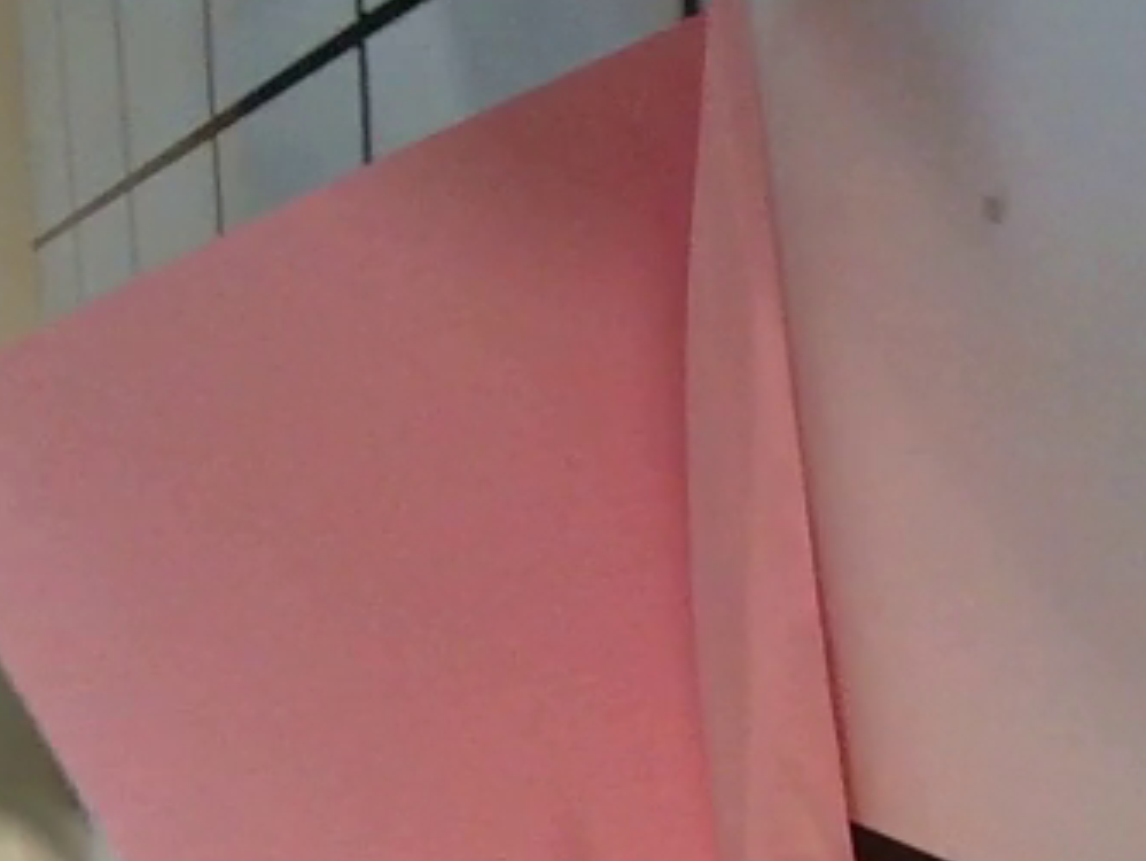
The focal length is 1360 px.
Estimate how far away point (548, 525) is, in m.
0.133
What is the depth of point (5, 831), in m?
0.644
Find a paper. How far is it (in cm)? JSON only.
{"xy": [311, 532], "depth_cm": 12.8}
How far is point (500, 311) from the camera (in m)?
0.129
